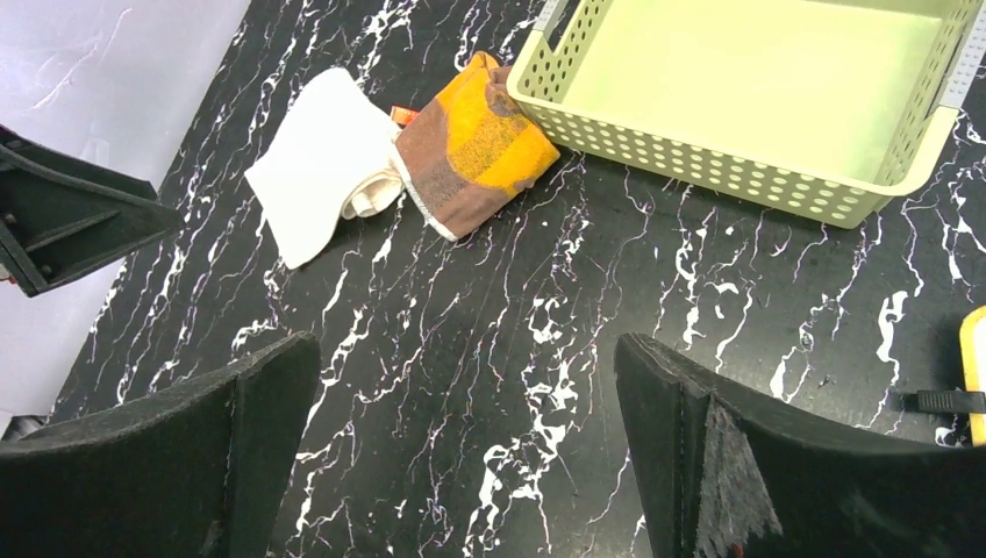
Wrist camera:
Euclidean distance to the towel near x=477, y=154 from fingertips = 33.6 cm
